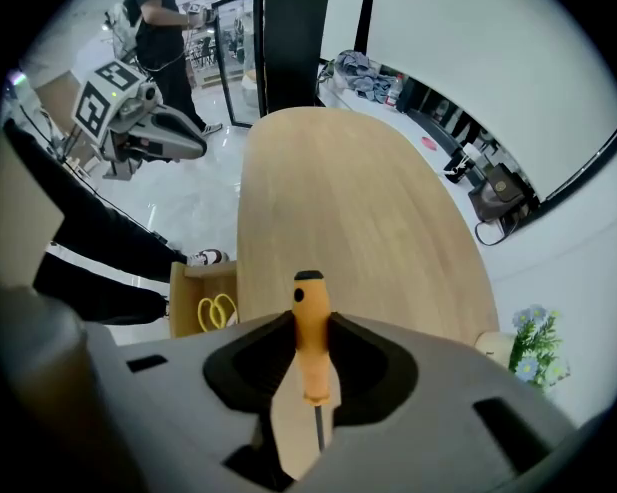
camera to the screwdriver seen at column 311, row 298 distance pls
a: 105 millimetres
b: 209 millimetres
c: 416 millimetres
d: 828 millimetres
a
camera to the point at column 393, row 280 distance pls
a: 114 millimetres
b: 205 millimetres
b
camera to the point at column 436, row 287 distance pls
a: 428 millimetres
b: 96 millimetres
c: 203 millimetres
c
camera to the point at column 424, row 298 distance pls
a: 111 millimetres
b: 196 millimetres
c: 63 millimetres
b
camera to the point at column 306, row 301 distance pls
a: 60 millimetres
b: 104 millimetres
b
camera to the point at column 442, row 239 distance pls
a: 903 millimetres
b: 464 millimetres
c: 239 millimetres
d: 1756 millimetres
c
